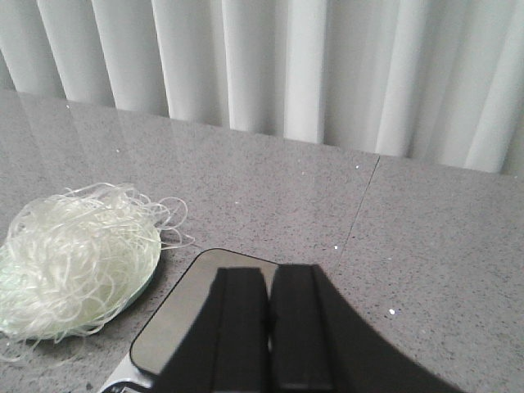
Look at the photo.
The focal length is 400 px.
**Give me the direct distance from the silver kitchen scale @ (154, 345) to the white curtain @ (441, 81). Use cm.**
Just about 52.5 cm.

